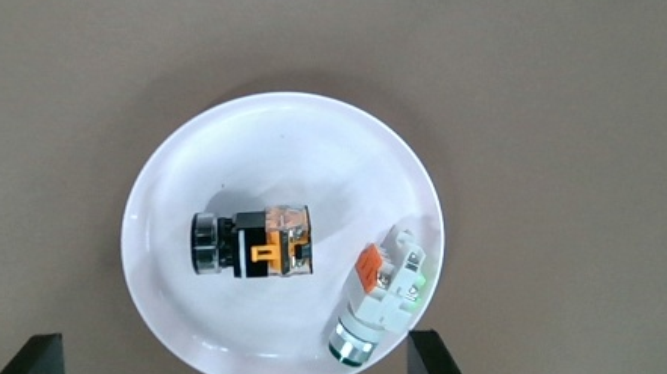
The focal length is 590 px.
**Question:** How far ahead along the tool axis is the plate @ column 255, row 151 from the TCP? Report lengths in mm. Use a full sentence.
**Answer:** Moving straight along its axis, the tool tip reaches the level of the plate @ column 255, row 151 after 177 millimetres.

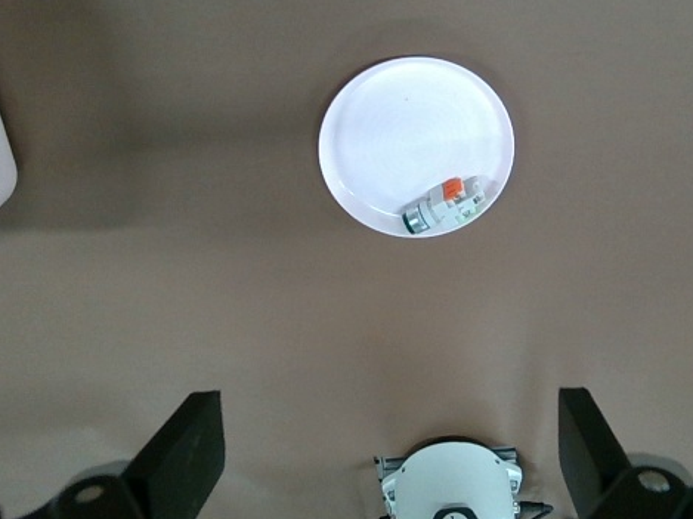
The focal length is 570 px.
**Question:** How far ahead along the tool axis is the plate @ column 417, row 121 from the TCP? Report lengths in mm. Use a full sentence.
**Answer:** Moving straight along its axis, the tool tip reaches the level of the plate @ column 417, row 121 after 391 millimetres.

